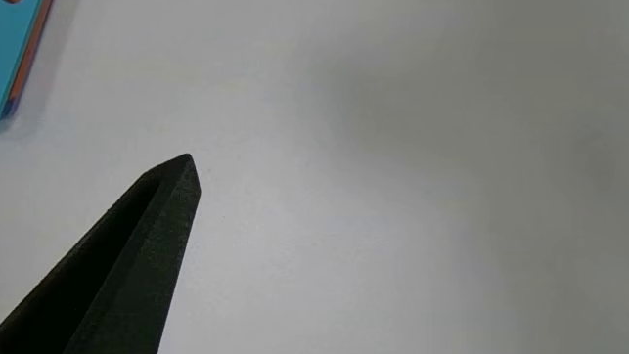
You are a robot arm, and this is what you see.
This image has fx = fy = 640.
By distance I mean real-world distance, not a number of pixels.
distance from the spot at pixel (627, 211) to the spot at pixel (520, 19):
0.093 meters
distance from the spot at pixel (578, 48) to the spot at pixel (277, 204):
0.138 meters
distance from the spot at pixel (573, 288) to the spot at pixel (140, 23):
0.207 meters
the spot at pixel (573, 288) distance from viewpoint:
0.260 meters
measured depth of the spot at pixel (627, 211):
0.256 meters
